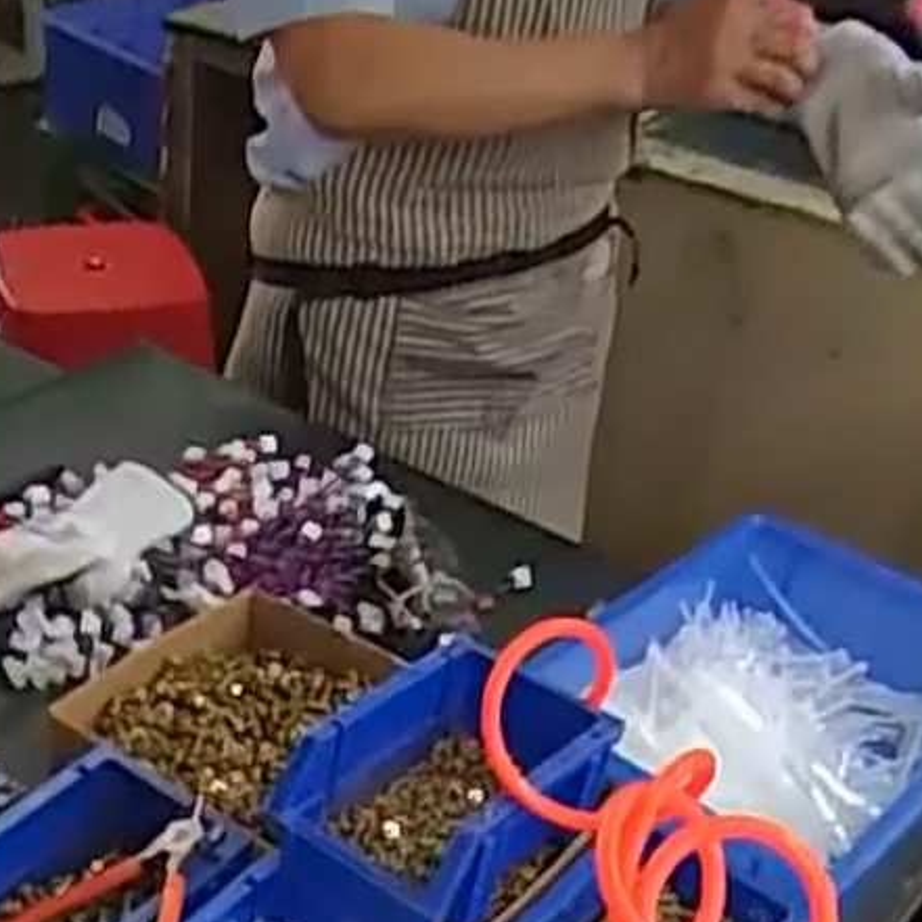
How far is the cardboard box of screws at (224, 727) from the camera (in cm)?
84.8
